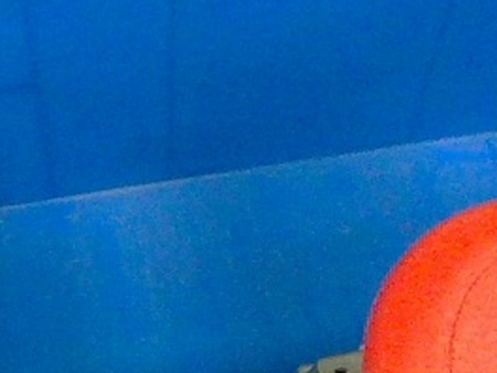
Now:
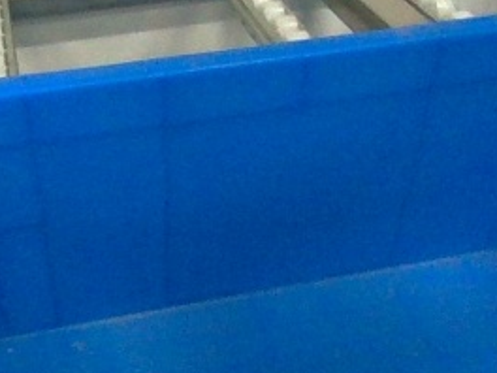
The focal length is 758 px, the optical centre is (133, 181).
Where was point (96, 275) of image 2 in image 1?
[93, 144]
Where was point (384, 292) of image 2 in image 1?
[401, 171]
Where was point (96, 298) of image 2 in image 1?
[93, 169]
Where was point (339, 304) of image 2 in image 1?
[352, 182]
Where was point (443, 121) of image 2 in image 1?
out of view
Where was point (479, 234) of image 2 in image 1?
out of view
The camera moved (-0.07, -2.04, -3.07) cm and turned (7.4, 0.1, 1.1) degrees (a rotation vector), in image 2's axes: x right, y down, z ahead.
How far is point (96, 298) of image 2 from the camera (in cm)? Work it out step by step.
Same point in image 1: (93, 169)
Lens distortion: small
Corrected for the turn = (93, 169) rotated by (-7.4, -0.1, -1.1) degrees = (92, 268)
Disparity in y = 268 - 298 = -30 px
Pixels from centre = 268 - 181 = 87 px
Depth = (focal length * move down - pixels from centre * move ahead) / disparity = (758 * (-2.04) - 87 * (-3.07)) / (-30) = (-1546.32 - (-267.09)) / (-30) = -1279.23 / (-30) = 42.6 cm
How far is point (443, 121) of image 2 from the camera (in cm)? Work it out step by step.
Same point in image 1: out of view, so can't triangulate
Estimated depth ~ 39.3 cm
